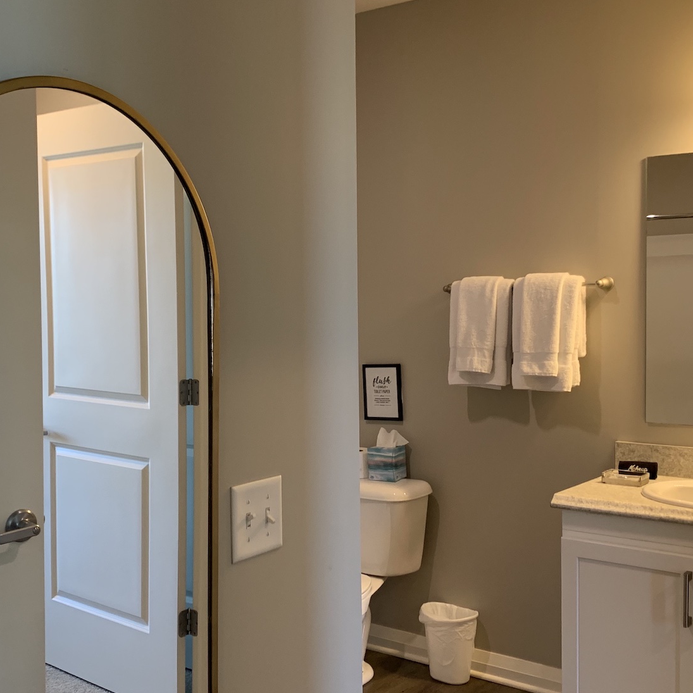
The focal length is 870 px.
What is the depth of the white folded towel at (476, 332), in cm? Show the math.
Edge pixels: (482, 276), (478, 386)
Real span ≈ 40.0 cm
Span in pixels = √((482 - 478)² + (386 - 276)²) = 110 px
Distance = focal length × real span / span in pixels = 870 × 40.0 / 110 = 316.4 cm
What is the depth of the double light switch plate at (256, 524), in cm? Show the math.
Edge pixels: (255, 480), (257, 555)
Real span ≈ 10.8 cm
Span in pixels = √((257 - 255)² + (555 - 480)²) = 75 px
Distance = focal length × real span / span in pixels = 870 × 10.8 / 75 = 125.3 cm
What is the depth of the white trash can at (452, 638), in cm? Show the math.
Edge pixels: (448, 603), (448, 683)
Real span ≈ 30.7 cm
Span in pixels = 683 - 603 = 80 px
Distance = focal length × real span / span in pixels = 870 × 30.7 / 80 = 333.9 cm
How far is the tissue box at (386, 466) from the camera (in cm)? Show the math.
Edge pixels: (366, 463), (407, 463)
Real span ≈ 16.1 cm
Span in pixels = 407 - 366 = 41 px
Distance = focal length × real span / span in pixels = 870 × 16.1 / 41 = 341.6 cm
